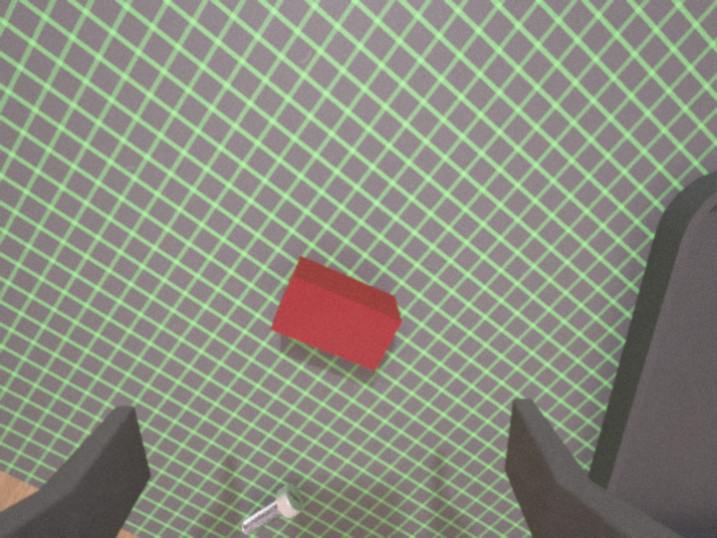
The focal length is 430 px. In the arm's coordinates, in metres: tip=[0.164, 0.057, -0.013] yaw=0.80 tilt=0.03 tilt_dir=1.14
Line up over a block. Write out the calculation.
Block: pixel (337, 314)
Going straight down, the gripper lands at: (332, 320)
Offset right in the picture ≈ 0.001 m
Offset up in the picture ≈ 0.003 m
Picture right, in the arm's axes = (cos(yaw), sin(yaw)) = (cos(0.80), sin(0.80)) = (0.697, 0.717)
Picture up, in the arm's axes = (-sin(yaw), cos(yaw)) = (-0.717, 0.697)
Move = offset right * picture right + offset up * picture up = 0.001 * (0.697, 0.717) + 0.003 * (-0.717, 0.697) = (-0.001, 0.003) m
New position = tip + move = (0.164, 0.057) + (-0.001, 0.003) = (0.163, 0.060) m
Distance to move = sqrt((-0.001)^2 + 0.003^2) = 0.003 m
Lined up before moving (within 0.02 m)? 0.003 < 0.02, so yes
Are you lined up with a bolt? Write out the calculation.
Bolt: pixel (283, 504)
Going straight down, the gripper lands at: (332, 320)
Offset right in the picture ≈ -0.030 m
Offset up in the picture ≈ -0.111 m
Picture right, in the arm's axes = (cos(yaw), sin(yaw)) = (cos(0.80), sin(0.80)) = (0.697, 0.717)
Picture up, in the arm's axes = (-sin(yaw), cos(yaw)) = (-0.717, 0.697)
Move = offset right * picture right + offset up * picture up = -0.030 * (0.697, 0.717) + (-0.111) * (-0.717, 0.697) = (0.059, -0.099) m
New position = tip + move = (0.164, 0.057) + (0.059, -0.099) = (0.223, -0.042) m
Distance to move = sqrt(0.059^2 + (-0.099)^2) = 0.115 m
Lined up (within 0.02 m)? 0.115 >= 0.02, so no
